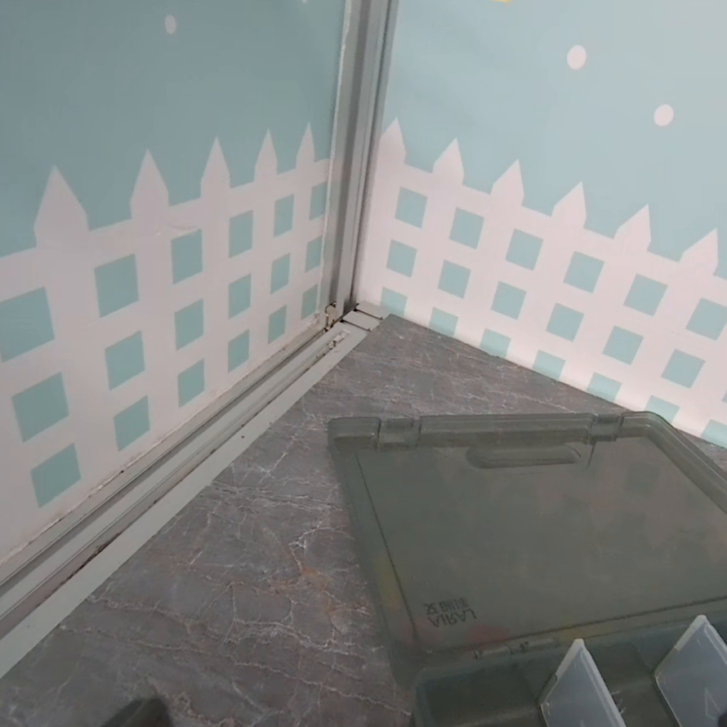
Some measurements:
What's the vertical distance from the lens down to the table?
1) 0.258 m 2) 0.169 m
1) 0.258 m
